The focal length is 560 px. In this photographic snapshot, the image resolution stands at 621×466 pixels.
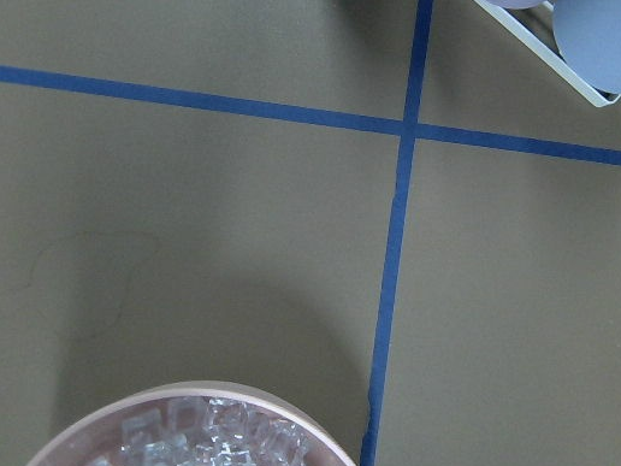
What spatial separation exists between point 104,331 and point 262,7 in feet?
0.76

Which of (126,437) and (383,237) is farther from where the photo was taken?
(383,237)

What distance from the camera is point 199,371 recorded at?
0.37m

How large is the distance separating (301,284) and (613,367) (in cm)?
22.3

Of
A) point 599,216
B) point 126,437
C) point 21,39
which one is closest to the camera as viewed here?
point 126,437

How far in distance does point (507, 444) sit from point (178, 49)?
34.2cm

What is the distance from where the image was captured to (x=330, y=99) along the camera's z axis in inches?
14.31

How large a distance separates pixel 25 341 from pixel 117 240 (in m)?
0.09

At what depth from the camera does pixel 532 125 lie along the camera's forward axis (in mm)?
371

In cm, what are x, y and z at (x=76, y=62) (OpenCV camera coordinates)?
(-14.9, -10.9, 35.5)

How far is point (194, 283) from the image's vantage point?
36.5 centimetres

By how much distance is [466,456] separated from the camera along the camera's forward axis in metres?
0.38

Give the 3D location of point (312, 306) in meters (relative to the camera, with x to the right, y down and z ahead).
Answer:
(0.001, 0.048, 0.369)

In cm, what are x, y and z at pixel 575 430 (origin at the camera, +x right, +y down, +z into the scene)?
(18.3, 13.6, 38.3)

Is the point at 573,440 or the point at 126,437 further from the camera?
the point at 573,440

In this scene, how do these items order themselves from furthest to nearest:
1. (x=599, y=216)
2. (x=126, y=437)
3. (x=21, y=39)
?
(x=599, y=216) > (x=21, y=39) > (x=126, y=437)

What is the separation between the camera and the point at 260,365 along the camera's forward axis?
0.37 metres

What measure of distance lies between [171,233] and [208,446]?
13.2 centimetres

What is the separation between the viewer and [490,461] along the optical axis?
381mm

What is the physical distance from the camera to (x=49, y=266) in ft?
1.18

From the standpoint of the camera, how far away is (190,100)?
35.9 cm

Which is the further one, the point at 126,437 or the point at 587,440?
the point at 587,440

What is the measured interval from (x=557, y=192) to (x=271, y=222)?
196 mm
